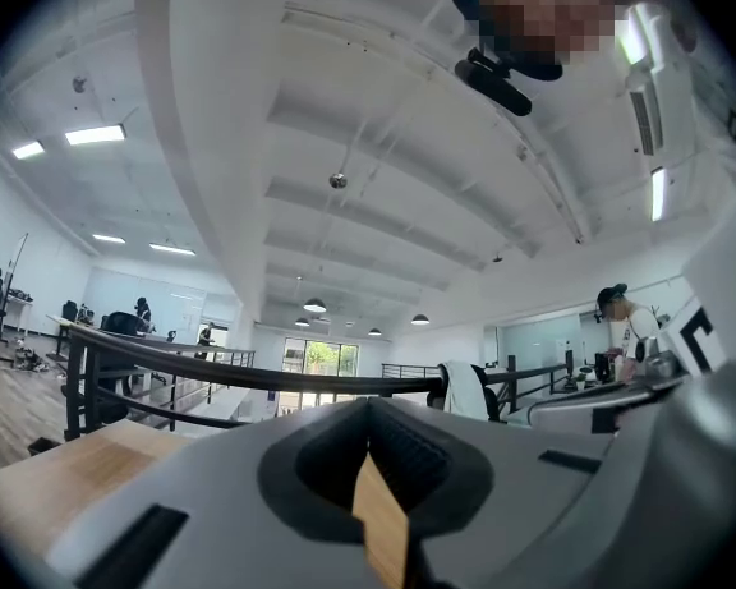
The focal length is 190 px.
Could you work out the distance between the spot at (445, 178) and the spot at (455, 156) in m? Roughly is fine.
0.4

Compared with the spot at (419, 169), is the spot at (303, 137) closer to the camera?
yes

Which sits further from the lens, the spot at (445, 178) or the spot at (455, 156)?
spot at (445, 178)

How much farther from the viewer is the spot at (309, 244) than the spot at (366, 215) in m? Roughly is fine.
0.8

